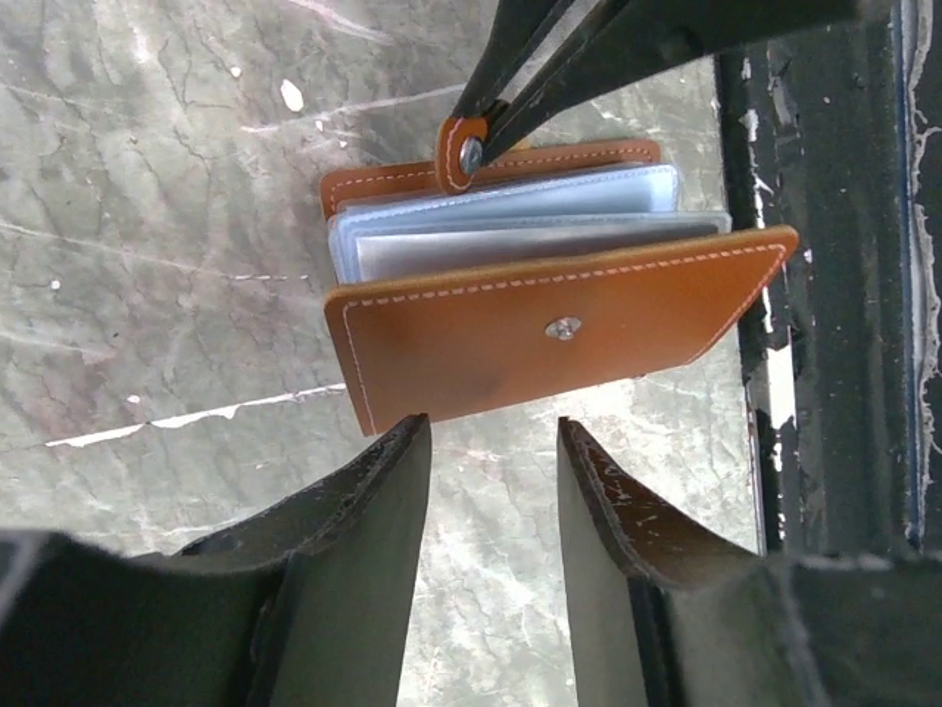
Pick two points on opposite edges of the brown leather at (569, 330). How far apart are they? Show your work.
True span ≈ 10.1 cm
Endpoints: (340, 362), (746, 306)
Span in the image = sqrt((746 - 340)^2 + (362 - 306)^2) = 410 px
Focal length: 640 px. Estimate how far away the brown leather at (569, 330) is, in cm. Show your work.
Distance = focal length * true span / span in the image = 640 * 10.1 / 410 = 15.8 cm
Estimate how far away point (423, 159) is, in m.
0.190
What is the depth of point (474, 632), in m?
0.217
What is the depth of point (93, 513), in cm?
18.1
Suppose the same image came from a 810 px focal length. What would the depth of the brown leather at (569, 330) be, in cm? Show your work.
Distance = focal length * true span / span in the image = 810 * 10.1 / 410 = 20.0 cm
